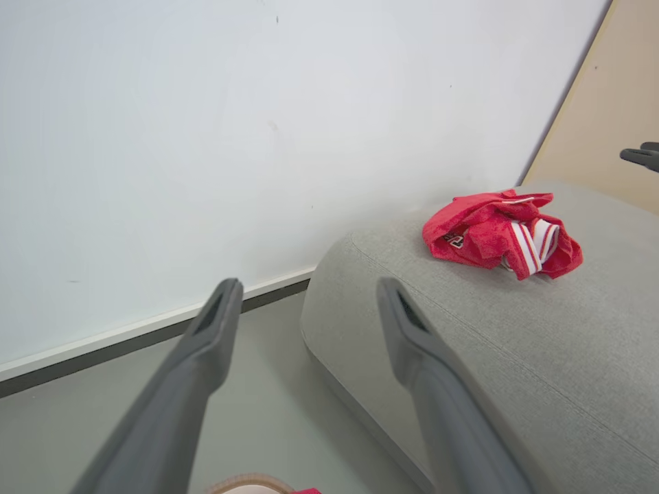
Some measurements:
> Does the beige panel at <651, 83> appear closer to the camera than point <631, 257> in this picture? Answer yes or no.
No
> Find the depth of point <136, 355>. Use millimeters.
About 628 millimeters
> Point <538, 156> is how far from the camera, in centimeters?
About 147.9 centimeters
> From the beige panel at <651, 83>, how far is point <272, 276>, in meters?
About 1.401 meters
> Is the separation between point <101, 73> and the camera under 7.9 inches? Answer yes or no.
No
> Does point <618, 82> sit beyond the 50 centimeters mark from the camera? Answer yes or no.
Yes
